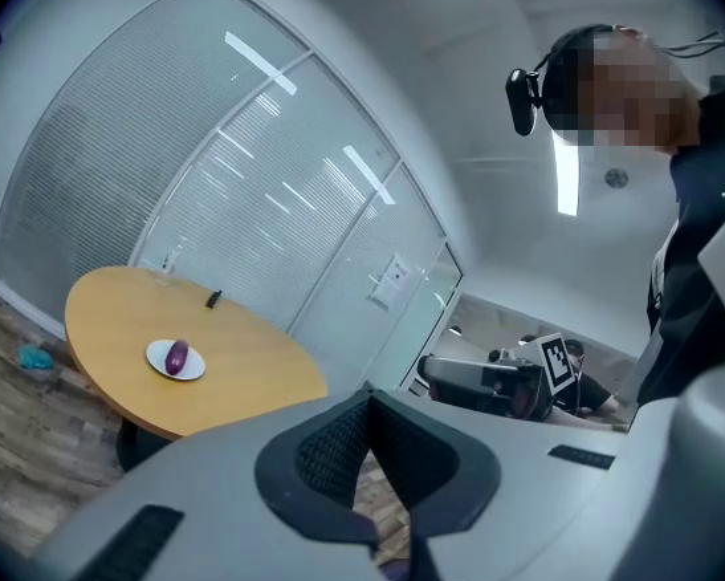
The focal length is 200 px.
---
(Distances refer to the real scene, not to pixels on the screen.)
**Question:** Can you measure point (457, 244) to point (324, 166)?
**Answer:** Around 1.95 meters.

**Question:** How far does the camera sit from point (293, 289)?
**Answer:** It's roughly 1.37 meters from the lens.

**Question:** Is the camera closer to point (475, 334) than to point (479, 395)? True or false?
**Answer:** false

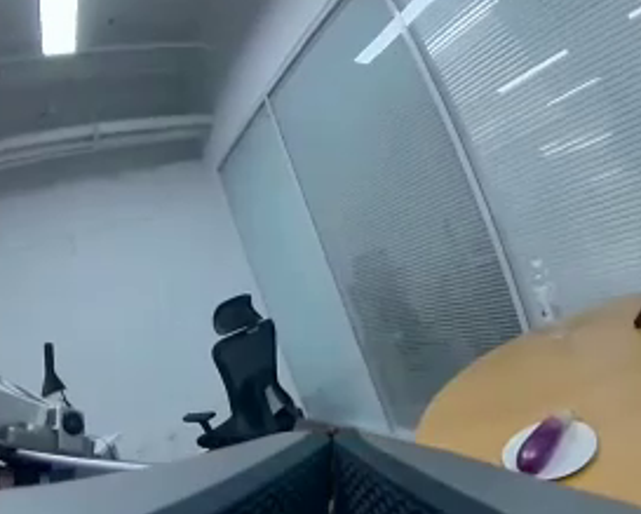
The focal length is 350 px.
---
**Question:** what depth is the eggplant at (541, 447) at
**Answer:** Maybe 0.44 meters.

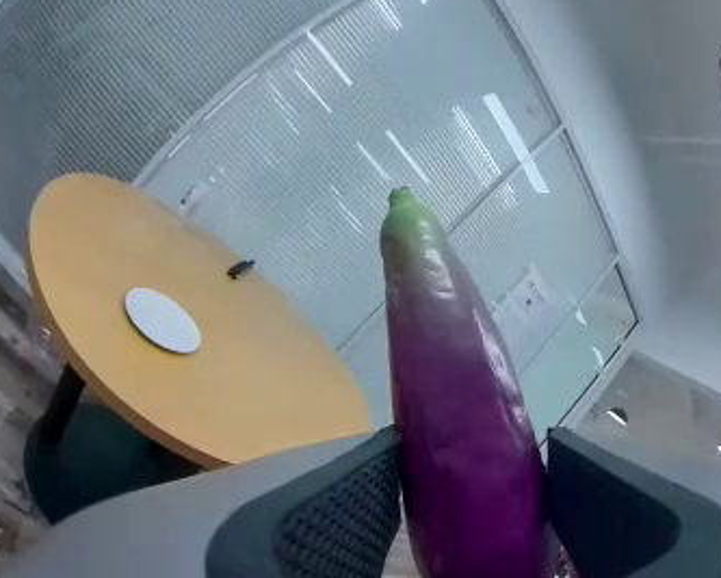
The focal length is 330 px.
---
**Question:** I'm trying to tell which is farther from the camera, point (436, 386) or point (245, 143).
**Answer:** Point (245, 143), it's more distant.

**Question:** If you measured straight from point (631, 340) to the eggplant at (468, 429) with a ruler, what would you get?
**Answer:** About 3.13 meters.

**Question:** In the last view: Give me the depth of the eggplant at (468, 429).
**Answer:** Maybe 0.09 meters.

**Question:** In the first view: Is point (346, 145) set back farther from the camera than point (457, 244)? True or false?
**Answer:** false

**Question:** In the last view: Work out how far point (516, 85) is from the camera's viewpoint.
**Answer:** It's 1.37 meters away.

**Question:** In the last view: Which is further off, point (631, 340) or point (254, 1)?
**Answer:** Point (631, 340), I'd say.

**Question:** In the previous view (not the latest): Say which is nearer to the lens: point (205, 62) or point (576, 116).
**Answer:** The closer one is point (576, 116).

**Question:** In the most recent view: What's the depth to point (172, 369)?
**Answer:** The depth is 0.53 meters.

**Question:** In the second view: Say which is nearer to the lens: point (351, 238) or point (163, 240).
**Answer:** The closer one is point (351, 238).

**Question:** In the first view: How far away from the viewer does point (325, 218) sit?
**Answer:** The camera is 1.36 meters from point (325, 218).

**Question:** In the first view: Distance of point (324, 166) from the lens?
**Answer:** Point (324, 166) sits about 1.24 meters away.

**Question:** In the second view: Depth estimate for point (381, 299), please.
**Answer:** Around 1.91 meters.

